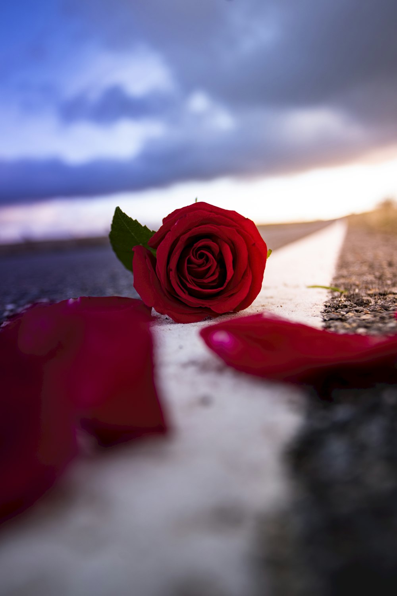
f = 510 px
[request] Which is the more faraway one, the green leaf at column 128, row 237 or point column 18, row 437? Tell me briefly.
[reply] The green leaf at column 128, row 237 is more distant.
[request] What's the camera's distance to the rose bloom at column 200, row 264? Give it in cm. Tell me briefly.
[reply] The depth is 22.0 centimeters.
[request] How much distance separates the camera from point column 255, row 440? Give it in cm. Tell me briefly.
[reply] It's 14.1 centimeters away.
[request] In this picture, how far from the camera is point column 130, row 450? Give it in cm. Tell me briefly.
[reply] Close to 14.4 centimeters.
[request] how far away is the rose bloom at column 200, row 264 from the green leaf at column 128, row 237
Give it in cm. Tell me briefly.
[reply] My estimate is 5.5 centimeters.
